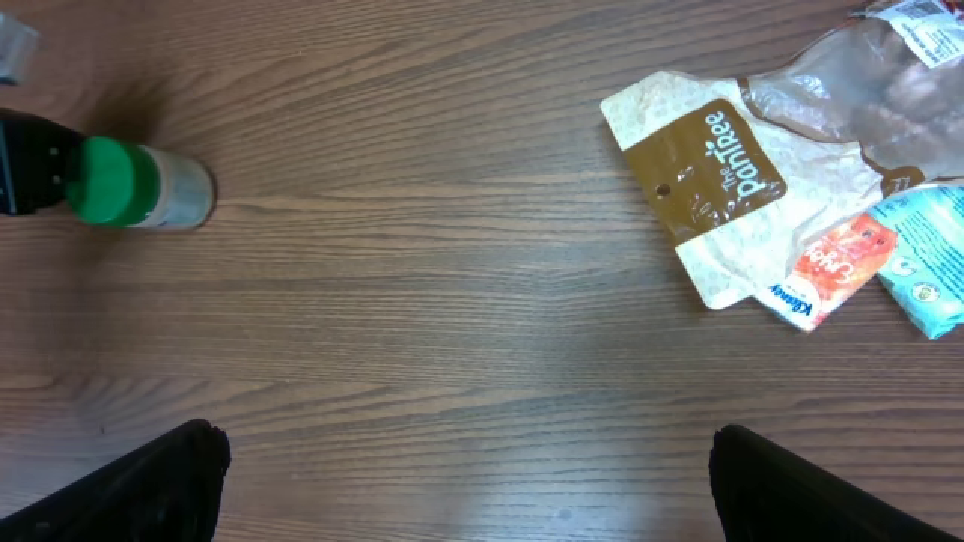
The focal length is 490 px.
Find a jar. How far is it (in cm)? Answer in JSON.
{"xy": [139, 187], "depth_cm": 37.8}
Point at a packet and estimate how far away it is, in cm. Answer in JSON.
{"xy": [768, 152], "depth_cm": 26.7}
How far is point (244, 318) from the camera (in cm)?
43.3
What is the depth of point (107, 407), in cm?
47.3
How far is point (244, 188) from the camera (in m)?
0.43
